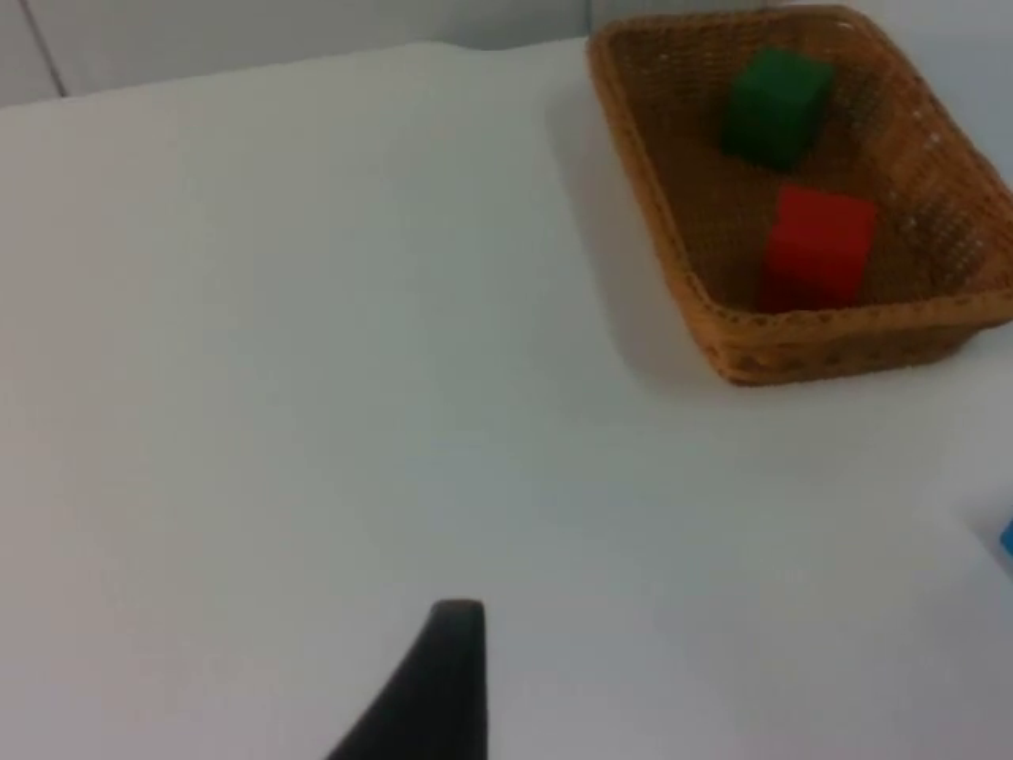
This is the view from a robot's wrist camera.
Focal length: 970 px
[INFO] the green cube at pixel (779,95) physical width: 6.2 cm
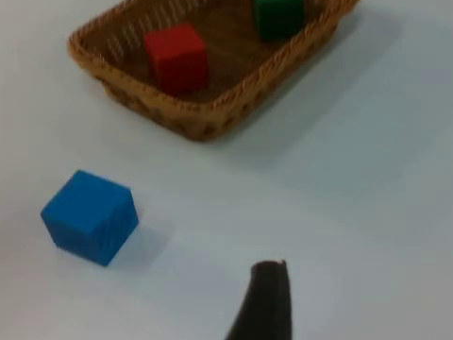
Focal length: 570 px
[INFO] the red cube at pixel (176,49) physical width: 5.4 cm
